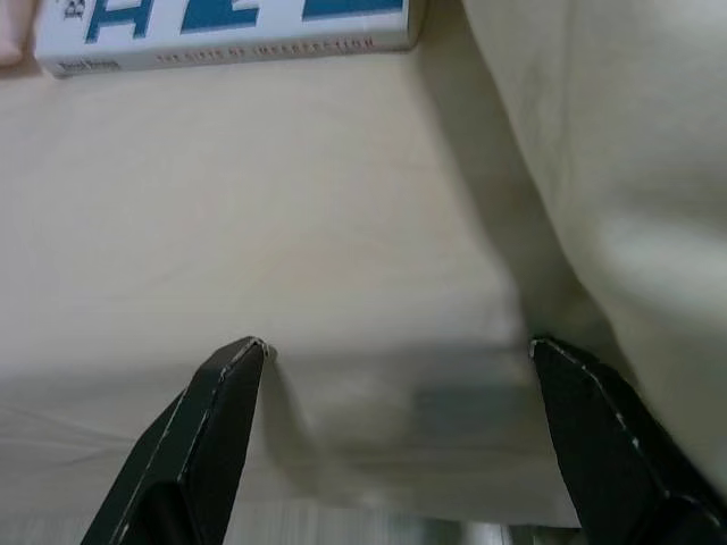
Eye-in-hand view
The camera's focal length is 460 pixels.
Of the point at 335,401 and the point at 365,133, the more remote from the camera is the point at 365,133.
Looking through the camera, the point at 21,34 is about 8.7 in away.
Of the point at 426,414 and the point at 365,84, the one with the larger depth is the point at 365,84.
